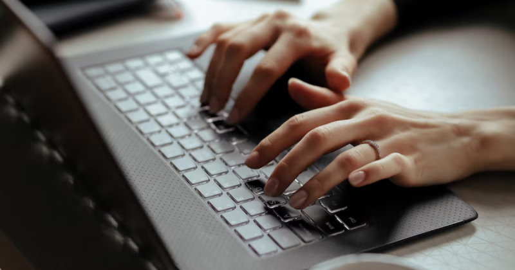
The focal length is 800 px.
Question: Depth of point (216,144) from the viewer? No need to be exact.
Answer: 58 centimeters

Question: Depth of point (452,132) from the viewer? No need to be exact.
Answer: 57 centimeters

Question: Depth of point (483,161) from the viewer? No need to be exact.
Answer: 56 centimeters

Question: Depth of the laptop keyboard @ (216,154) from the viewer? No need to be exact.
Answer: 57 centimeters

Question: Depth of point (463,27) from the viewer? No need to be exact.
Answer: 79 centimeters

